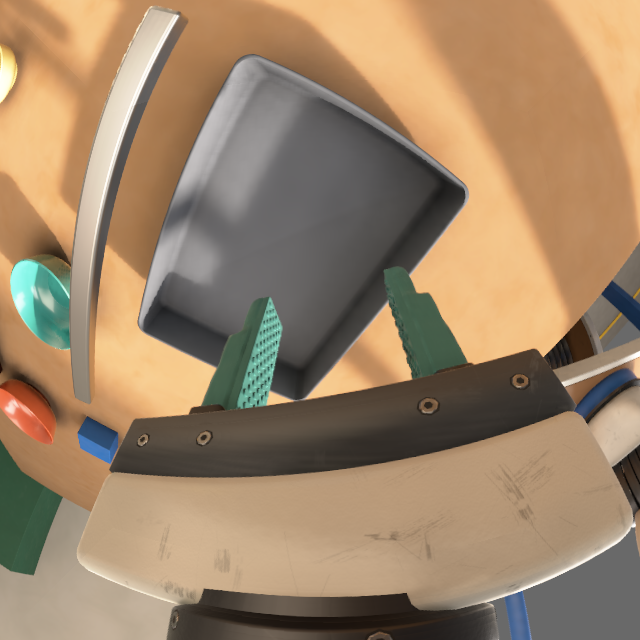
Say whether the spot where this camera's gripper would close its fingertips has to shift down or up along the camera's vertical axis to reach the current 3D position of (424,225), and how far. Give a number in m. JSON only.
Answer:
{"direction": "up", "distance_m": 0.056}

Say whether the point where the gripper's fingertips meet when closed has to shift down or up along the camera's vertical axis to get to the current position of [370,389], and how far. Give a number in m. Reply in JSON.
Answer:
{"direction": "down", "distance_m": 0.025}

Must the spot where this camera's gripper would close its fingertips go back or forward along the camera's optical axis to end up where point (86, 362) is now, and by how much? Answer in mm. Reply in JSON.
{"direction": "back", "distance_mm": 22}

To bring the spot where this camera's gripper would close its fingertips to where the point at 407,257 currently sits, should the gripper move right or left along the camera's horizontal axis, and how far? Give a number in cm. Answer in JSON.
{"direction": "right", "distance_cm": 5.6}

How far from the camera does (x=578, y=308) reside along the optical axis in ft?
0.876

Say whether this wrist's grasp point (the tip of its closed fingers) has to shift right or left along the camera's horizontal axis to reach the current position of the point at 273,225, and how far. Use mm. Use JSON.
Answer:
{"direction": "left", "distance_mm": 40}

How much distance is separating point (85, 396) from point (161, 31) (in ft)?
0.623

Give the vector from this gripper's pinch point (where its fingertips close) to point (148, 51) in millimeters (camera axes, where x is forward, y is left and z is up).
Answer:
(-95, 57, 71)

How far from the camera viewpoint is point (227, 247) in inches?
9.05

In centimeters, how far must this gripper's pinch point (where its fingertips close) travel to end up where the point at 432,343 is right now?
7.1

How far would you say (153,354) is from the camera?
31.1 centimetres

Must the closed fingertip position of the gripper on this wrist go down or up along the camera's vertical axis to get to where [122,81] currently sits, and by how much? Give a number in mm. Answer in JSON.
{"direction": "up", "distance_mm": 65}

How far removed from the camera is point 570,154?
0.178 meters

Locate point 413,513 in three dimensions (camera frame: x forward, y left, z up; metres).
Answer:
(0.039, -0.014, -0.030)

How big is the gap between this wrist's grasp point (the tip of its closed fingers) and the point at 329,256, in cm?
9.1

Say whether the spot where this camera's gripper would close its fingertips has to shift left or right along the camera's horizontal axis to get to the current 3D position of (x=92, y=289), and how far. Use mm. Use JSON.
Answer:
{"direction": "left", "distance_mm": 103}

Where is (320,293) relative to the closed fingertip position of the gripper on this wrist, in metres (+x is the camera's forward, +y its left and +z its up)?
(0.101, 0.005, 0.012)

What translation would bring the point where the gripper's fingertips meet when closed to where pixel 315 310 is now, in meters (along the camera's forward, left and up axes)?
(0.110, 0.009, -0.002)
